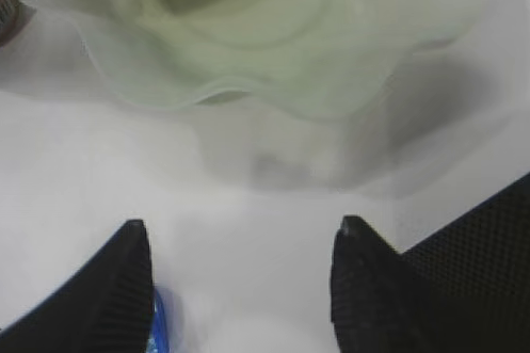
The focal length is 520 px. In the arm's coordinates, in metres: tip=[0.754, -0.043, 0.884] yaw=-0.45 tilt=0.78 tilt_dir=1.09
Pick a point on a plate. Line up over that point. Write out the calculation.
Plate: at (327, 47)
Where the gripper would land: (228, 269)
Error right in the image ≈ 0.051 m
Error up in the image ≈ 0.108 m
Image right, in the arm's axes = (cos(yaw), sin(yaw)) = (cos(-0.45), sin(-0.45)) = (0.900, -0.435)
Image up, in the arm's axes = (-sin(yaw), cos(yaw)) = (0.435, 0.900)
Move = error right × image right + error up × image up = 0.051 × (0.900, -0.435) + 0.108 × (0.435, 0.900) = (0.093, 0.075) m
Target = tip + move = (0.754, -0.043) + (0.093, 0.075) = (0.847, 0.032) m
Distance to move = √(0.093² + 0.075²) = 0.119 m
Lined up before the move (within 0.02 m)? 0.119 ≥ 0.02, so no
